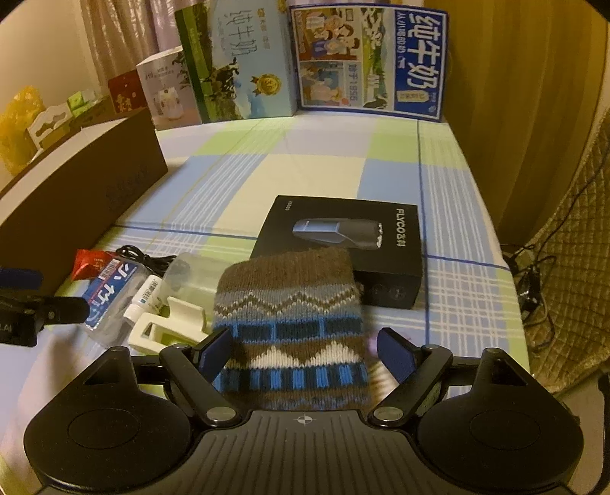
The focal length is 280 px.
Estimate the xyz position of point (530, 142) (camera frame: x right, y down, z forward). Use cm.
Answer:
(55.3, -29.6, 48.8)

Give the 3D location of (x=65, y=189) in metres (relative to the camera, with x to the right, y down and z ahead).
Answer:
(-0.288, -0.089, 0.243)

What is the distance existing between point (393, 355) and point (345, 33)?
511 mm

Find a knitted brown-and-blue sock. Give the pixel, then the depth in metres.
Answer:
(290,316), 0.160 metres

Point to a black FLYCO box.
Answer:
(343,244)

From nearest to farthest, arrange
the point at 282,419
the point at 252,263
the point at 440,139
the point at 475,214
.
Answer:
the point at 282,419 < the point at 252,263 < the point at 475,214 < the point at 440,139

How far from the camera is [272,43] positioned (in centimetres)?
38.4

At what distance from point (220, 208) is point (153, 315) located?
0.166m

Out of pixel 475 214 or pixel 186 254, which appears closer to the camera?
pixel 186 254

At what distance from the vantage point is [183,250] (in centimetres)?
28.3

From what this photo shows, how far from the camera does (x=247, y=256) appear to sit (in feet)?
0.880

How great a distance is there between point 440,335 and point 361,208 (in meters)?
0.120

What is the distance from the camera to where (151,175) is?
37.6 centimetres

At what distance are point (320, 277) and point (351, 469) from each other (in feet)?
0.431

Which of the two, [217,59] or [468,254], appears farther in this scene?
[217,59]

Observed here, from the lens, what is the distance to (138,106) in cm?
51.6

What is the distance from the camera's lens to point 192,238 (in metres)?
0.293

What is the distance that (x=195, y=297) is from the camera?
21.7cm

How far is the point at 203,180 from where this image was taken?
372 mm
